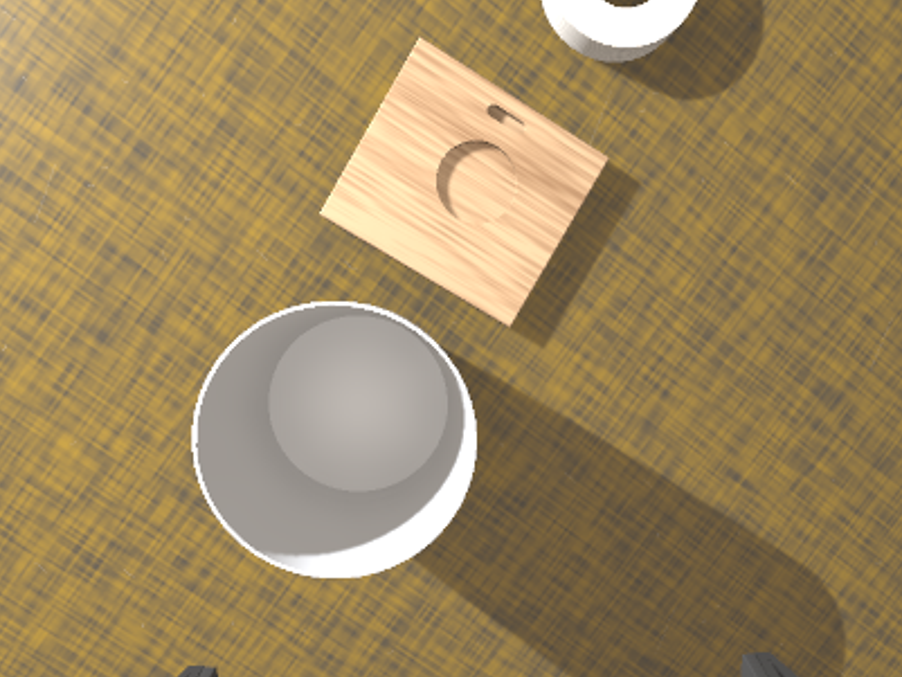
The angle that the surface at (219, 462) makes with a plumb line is 1 degree.
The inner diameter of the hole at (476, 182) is 1.3 inches.
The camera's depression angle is 87 degrees.
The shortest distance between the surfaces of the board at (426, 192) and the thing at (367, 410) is 0.8 inches.
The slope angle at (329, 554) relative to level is 89 degrees.
